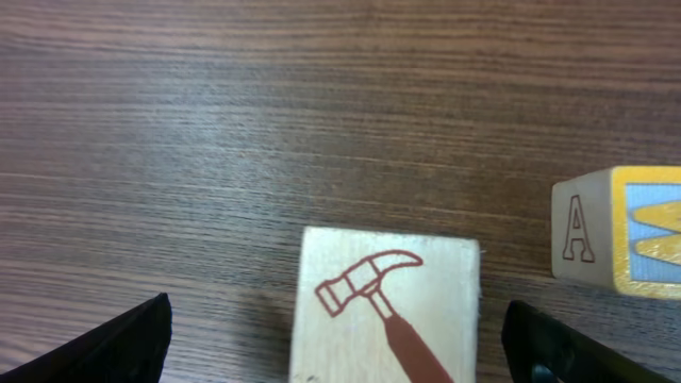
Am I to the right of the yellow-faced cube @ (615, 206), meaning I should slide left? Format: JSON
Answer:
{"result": false}
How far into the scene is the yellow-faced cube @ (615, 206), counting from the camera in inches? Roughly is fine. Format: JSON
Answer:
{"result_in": 3}
